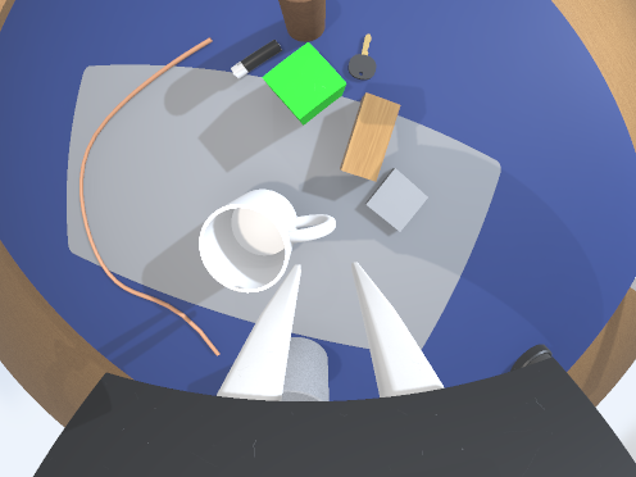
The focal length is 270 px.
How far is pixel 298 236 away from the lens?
201mm

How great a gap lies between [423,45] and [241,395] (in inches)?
12.15

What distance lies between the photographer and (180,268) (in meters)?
0.286

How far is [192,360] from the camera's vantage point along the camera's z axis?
33.3 cm

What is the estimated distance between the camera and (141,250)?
28.0cm

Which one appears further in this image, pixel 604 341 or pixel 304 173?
pixel 604 341

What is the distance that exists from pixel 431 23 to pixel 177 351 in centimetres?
51.9

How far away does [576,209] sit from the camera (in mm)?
256

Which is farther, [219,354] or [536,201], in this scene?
[219,354]

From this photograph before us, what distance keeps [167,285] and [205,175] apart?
0.483ft

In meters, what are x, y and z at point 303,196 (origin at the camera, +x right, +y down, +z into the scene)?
(-0.014, -0.041, 0.260)

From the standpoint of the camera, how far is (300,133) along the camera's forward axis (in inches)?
9.49

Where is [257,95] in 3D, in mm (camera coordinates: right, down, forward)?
(-59, -137, 229)

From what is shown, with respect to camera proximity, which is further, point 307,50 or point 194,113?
point 194,113

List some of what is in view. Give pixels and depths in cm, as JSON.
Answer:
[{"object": "cylinder", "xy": [303, 14], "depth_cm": 15.7}, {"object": "tile", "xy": [396, 199], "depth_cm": 25.2}, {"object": "battery", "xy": [255, 59], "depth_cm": 20.6}, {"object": "block", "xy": [369, 136], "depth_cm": 21.9}, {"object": "mug", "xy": [255, 240], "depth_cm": 27.0}, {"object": "key", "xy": [363, 63], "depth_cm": 21.6}]

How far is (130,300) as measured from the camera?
30.5cm

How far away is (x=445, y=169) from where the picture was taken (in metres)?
0.249

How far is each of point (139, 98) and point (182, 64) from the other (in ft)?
0.207
